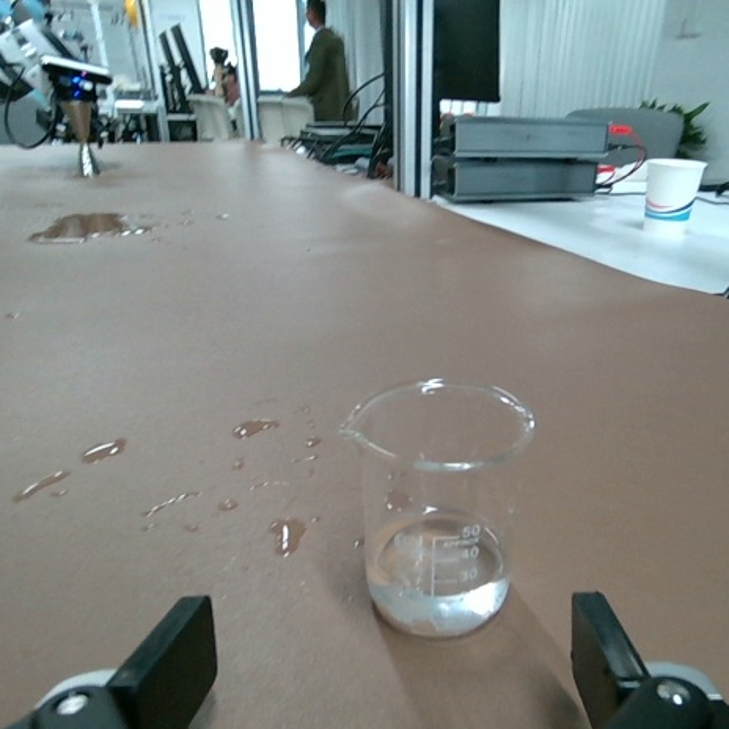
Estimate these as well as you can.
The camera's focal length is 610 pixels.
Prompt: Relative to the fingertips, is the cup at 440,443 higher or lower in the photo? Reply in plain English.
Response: In the photo, the cup at 440,443 appears higher than the fingertips.

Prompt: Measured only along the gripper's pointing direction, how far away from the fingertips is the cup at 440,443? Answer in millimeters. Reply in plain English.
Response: Counting only the direction the gripper points, the cup at 440,443 is ahead of the jaw tips by 37mm.

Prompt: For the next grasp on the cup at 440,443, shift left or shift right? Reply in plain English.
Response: In this image, the cup at 440,443 sits on the gripper's right.

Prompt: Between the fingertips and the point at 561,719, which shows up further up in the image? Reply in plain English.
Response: The fingertips are further up in the image.

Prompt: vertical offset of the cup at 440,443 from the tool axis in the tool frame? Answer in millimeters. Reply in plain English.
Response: The up/down offset of the cup at 440,443 from the tool axis, in the gripper's frame, is 35mm up.

